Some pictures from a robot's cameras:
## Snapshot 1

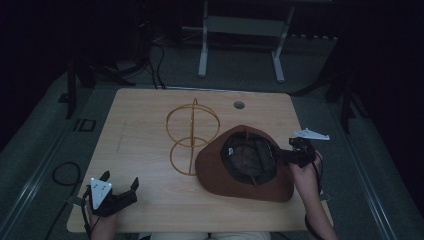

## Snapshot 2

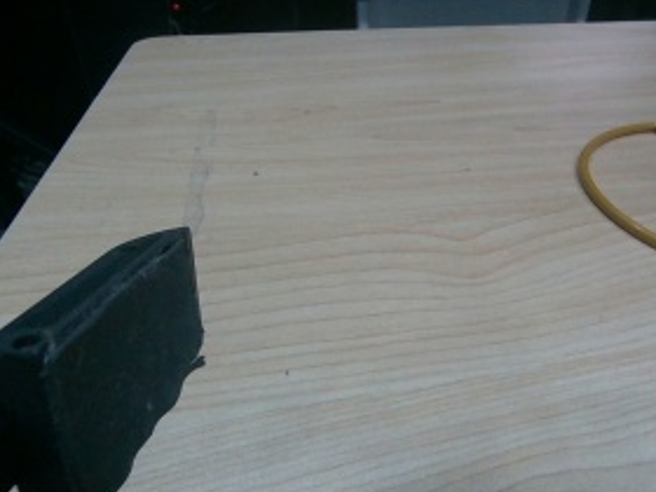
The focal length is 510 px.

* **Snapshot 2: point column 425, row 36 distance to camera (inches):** 19
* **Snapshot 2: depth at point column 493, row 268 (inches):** 8
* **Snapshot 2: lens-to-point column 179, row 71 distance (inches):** 17
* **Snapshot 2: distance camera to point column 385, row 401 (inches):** 6
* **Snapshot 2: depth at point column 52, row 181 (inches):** 11
